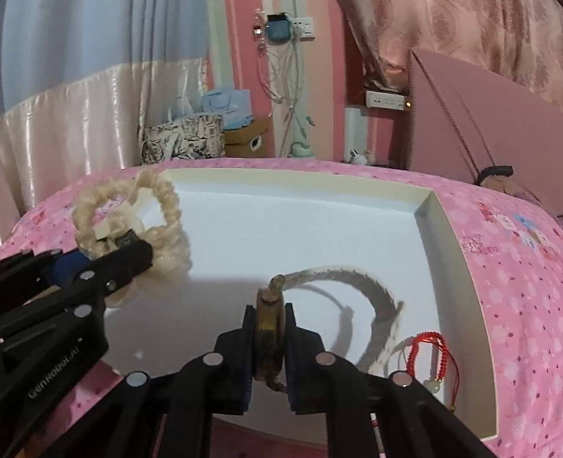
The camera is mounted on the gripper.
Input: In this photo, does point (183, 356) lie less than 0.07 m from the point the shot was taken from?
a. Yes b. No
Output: b
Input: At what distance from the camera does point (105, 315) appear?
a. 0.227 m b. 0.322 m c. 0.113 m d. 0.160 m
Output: d
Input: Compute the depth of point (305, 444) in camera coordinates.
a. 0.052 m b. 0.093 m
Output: b
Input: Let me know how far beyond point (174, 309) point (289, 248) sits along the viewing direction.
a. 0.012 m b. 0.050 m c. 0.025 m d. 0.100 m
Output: b
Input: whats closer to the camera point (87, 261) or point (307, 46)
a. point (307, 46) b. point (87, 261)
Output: b
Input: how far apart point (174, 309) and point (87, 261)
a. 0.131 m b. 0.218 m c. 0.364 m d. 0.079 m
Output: d
